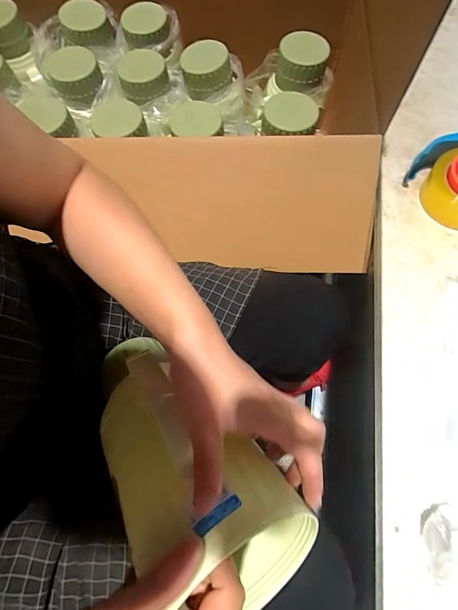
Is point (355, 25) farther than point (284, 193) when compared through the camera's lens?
Yes

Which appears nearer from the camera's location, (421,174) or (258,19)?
(421,174)

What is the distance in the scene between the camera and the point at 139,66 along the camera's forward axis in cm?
65.0

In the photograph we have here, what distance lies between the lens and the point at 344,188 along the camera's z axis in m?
0.511

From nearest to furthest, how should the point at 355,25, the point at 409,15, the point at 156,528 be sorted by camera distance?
the point at 156,528
the point at 409,15
the point at 355,25

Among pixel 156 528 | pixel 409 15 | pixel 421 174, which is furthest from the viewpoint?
pixel 421 174

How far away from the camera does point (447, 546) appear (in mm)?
334

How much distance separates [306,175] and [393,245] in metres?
0.165

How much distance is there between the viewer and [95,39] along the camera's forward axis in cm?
65.9

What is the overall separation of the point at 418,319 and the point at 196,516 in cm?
36.7

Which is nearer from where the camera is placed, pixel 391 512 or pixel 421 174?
pixel 391 512

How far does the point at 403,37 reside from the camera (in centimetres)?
36.4

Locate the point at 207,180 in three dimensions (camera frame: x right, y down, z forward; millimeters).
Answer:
(-36, -209, 557)

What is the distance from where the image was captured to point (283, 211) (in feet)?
1.849

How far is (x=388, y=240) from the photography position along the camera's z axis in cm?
47.9

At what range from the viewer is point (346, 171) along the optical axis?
19.50 inches

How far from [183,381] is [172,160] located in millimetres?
407

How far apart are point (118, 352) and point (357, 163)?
1.378 ft

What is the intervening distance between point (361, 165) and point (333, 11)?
0.486m

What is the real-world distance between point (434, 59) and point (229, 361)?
0.719 metres

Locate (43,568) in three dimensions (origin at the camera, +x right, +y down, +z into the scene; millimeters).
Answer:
(-173, 245, 331)

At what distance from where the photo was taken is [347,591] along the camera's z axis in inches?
13.97

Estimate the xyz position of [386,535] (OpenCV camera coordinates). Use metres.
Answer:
(0.168, 0.244, 0.373)
